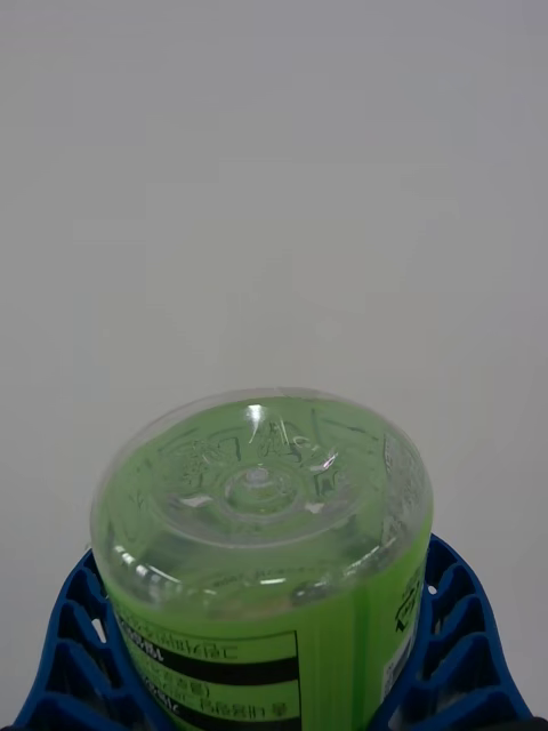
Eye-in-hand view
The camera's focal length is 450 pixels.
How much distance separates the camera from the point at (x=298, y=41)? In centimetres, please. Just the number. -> 25.8
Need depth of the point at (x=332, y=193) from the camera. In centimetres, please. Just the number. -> 26.2
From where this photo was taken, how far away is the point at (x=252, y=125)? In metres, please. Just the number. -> 0.260
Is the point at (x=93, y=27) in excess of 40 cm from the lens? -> no
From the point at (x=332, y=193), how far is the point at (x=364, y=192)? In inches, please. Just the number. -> 0.7
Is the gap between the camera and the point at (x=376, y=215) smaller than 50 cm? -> yes
